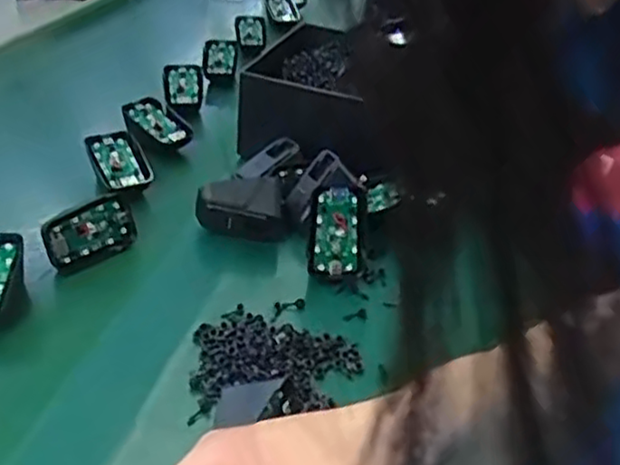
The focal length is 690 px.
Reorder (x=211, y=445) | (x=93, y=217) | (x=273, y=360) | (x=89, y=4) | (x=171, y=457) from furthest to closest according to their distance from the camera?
(x=89, y=4) > (x=93, y=217) > (x=273, y=360) > (x=171, y=457) > (x=211, y=445)

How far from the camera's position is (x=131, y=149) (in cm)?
63.7

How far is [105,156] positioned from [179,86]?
0.642 feet

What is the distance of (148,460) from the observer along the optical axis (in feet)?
1.27

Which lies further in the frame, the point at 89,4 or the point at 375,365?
the point at 89,4

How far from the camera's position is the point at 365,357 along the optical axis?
17.73 inches

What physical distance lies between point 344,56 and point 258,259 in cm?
25.7

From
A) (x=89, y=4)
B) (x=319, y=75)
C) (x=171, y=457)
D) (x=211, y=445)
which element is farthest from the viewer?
(x=89, y=4)

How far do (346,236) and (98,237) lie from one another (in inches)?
7.44

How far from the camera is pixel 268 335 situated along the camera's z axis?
0.46m

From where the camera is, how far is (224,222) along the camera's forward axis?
21.49 inches

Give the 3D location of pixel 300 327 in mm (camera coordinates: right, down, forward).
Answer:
(-6, 64, 471)

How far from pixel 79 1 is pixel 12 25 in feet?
0.37

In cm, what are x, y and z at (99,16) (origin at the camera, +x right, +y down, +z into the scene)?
(-32.6, -33.4, 108.1)

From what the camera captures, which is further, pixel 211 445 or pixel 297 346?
pixel 297 346

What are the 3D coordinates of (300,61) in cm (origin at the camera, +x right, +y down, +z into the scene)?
(-1.0, -17.3, 69.8)

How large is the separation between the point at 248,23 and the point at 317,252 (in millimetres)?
565

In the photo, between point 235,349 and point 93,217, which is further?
point 93,217

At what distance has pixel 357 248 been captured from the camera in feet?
1.70

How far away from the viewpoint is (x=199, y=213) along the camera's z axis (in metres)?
0.57

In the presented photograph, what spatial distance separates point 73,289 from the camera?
1.660 feet

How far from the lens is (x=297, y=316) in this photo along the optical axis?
1.579ft

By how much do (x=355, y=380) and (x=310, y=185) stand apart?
0.19m
